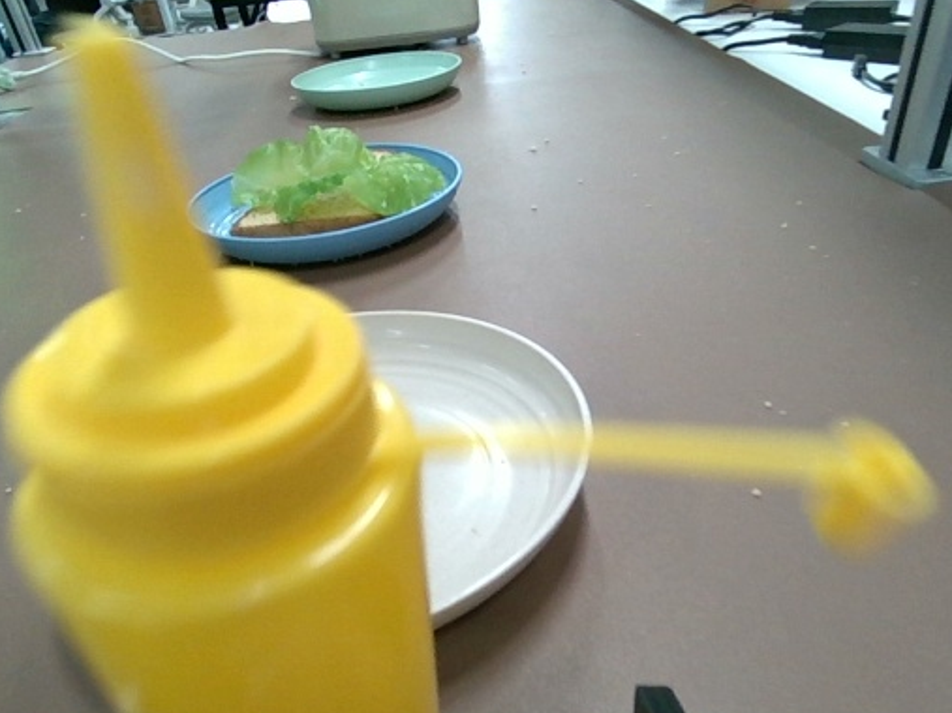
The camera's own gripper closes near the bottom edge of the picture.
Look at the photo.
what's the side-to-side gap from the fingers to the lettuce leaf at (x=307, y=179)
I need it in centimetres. left by 10 cm
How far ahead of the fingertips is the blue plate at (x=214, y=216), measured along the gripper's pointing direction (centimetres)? 37 cm
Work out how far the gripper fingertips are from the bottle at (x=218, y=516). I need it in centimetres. 11 cm
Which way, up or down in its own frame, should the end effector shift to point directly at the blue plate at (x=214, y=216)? up
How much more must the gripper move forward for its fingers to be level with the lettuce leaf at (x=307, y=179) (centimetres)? 35 cm
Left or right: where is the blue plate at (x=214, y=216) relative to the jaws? left
